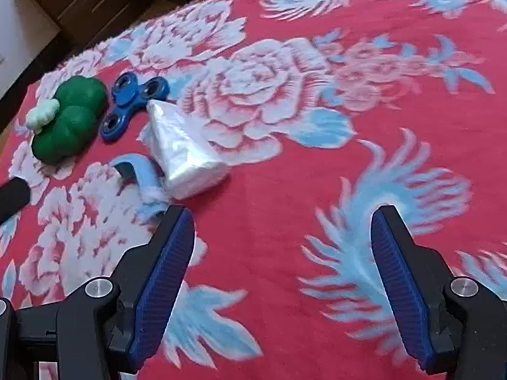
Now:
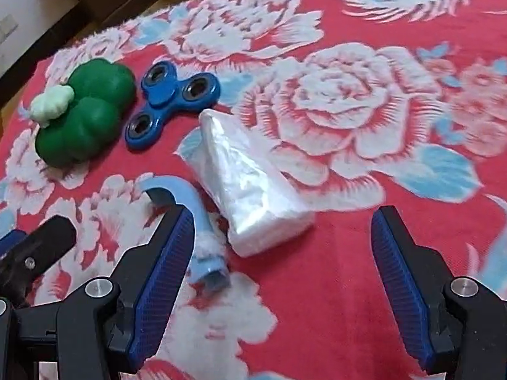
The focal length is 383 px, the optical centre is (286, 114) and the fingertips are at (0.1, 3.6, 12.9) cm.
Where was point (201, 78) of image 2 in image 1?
[155, 81]
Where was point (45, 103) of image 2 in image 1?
[37, 114]
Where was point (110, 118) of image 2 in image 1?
[88, 120]
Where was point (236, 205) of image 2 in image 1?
[170, 162]
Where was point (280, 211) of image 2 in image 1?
[200, 162]
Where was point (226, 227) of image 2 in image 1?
[165, 179]
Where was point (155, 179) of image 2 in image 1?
[121, 158]
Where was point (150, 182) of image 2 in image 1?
[118, 161]
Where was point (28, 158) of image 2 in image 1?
[27, 164]
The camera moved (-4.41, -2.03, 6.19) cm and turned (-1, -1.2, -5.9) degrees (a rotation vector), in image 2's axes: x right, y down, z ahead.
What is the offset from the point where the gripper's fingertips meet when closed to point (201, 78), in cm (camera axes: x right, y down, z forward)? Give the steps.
Same point in image 1: (155, 81)
Lens distortion: too large to triangulate
Depth by eye ≈ 24.4 cm
Right of the camera = (x - centre x) × depth / focal length = (201 - 286) × 24.4 / 383 = -5.4 cm
Down from the camera = (y - centre y) × depth / focal length = (78 - 114) × 24.4 / 383 = -2.3 cm
From the fingertips = (right, down, depth) - fingertips = (-5.4, -2.3, 24.4) - (0.1, 3.6, 12.9) = (-5.5, -5.9, 11.5) cm
Between the fingers? no
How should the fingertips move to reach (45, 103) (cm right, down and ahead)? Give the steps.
Same point in image 1: (37, 114)
Lens distortion: too large to triangulate
Depth by eye ≈ 23.2 cm
Right of the camera ≈ -17.0 cm
Down from the camera ≈ -0.8 cm
From the fingertips = (right, down, depth) - fingertips = (-17.0, -0.8, 23.2) - (0.1, 3.6, 12.9) = (-17.1, -4.4, 10.3) cm
Between the fingers? no
